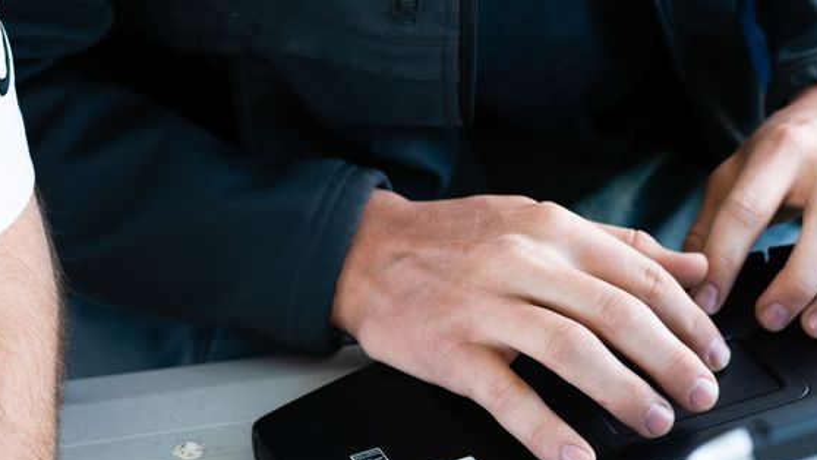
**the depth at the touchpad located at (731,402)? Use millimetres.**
917 mm

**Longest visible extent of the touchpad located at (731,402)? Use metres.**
0.091 m

